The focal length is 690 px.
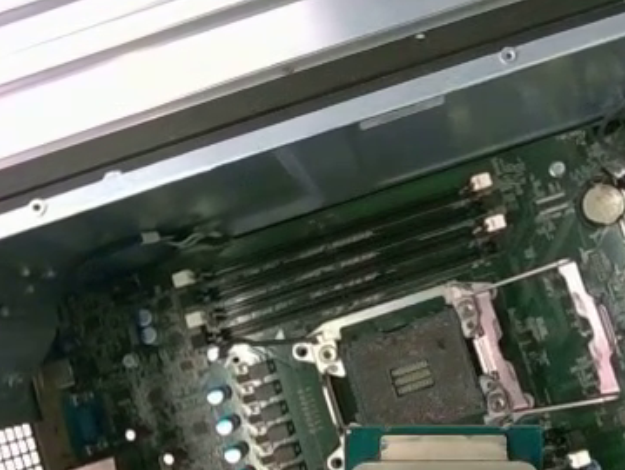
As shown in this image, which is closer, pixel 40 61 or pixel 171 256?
pixel 171 256

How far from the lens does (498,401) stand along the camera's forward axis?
0.313 metres

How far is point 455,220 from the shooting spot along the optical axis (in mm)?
329

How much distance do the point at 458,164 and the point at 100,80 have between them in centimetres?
19.9

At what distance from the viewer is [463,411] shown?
0.318 meters

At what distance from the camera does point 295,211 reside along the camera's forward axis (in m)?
0.338

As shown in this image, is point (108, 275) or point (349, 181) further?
point (108, 275)

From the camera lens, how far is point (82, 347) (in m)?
0.351

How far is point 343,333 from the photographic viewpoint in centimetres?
33.2

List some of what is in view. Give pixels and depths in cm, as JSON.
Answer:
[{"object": "cpu cover", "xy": [601, 349], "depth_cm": 26.7}]

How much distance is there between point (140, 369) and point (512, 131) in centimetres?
21.1

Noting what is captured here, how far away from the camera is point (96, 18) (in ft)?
1.300

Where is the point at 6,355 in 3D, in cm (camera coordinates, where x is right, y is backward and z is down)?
(-11.6, -27.8, 4.7)

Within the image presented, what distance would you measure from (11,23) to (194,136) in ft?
0.838

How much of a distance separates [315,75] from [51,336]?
17.8cm

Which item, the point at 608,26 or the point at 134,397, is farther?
the point at 134,397

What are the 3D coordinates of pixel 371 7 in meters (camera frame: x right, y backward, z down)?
(0.032, -0.373, -0.121)

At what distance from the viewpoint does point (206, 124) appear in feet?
0.653
